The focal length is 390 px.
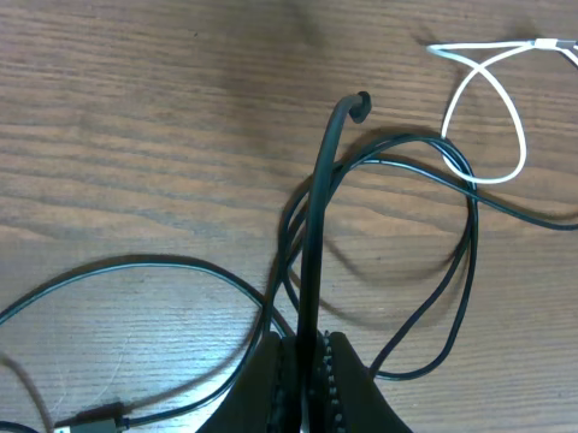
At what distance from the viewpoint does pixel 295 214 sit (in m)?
0.269

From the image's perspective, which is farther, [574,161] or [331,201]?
[574,161]

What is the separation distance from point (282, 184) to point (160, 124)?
0.088 meters

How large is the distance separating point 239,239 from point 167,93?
4.19 inches

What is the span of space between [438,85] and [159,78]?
0.650 feet

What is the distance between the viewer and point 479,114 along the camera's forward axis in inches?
11.46

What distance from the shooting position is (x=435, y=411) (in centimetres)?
28.2

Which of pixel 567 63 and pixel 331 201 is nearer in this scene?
pixel 331 201

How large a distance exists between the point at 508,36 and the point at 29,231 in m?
0.367

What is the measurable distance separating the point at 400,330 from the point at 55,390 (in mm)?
228

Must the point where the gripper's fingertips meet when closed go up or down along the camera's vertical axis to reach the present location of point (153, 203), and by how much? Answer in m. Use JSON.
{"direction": "up", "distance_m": 0.042}

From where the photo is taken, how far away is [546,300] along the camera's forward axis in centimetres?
29.8

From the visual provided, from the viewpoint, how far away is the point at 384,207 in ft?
0.915

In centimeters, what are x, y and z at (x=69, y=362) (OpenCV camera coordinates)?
(-13.6, 9.1, 24.7)

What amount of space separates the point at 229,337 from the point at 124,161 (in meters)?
0.133

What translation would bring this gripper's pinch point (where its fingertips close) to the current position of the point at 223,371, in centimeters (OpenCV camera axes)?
(-4.7, 6.9, 16.5)

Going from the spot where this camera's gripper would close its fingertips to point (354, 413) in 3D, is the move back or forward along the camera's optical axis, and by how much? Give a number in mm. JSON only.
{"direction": "back", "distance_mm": 36}

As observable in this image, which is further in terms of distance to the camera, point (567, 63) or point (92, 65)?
point (567, 63)

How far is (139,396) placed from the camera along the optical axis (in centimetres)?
25.3

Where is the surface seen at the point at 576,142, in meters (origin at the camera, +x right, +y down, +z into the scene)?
(0.232, -0.060, 0.304)

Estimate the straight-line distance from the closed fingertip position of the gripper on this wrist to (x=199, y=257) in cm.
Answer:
17.6

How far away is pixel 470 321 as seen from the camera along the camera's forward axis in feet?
0.943

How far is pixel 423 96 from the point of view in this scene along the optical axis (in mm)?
284

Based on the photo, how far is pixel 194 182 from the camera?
0.260m

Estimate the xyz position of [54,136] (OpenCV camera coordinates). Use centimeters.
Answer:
(-14.5, -5.0, 24.7)
